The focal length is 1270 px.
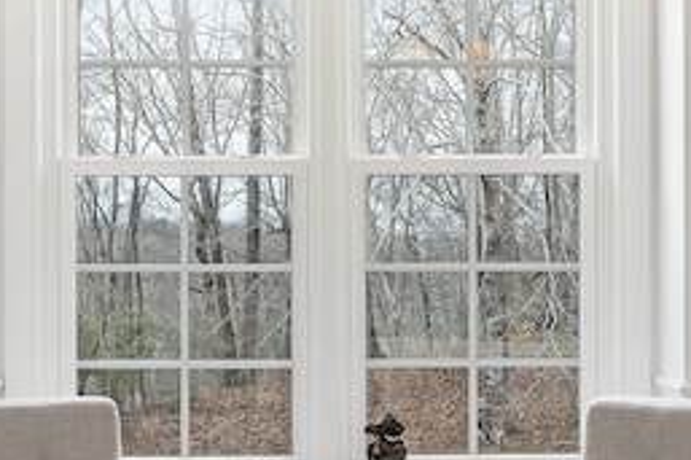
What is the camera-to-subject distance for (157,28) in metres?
4.16

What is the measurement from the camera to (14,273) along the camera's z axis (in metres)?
4.04

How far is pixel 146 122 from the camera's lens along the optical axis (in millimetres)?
4152

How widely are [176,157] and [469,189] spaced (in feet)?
3.15

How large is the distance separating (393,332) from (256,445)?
0.58 metres

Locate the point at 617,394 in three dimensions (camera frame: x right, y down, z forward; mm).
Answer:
(878, 531, 4132)

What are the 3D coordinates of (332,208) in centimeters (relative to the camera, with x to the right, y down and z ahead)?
(-4, -7, 410)

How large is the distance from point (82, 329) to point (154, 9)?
1.07 metres

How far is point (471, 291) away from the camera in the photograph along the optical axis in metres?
4.15

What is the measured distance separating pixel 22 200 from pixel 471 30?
5.08ft

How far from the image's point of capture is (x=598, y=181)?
4.16m

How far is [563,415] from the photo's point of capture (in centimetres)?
418

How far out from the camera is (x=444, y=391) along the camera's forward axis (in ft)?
13.6

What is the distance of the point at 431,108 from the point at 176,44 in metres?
0.86

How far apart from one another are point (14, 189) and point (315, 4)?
1128mm

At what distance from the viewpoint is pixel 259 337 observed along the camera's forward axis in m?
4.14

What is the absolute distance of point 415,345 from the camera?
415 centimetres

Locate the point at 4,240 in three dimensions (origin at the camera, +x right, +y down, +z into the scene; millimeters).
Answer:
(-1085, 34, 4032)
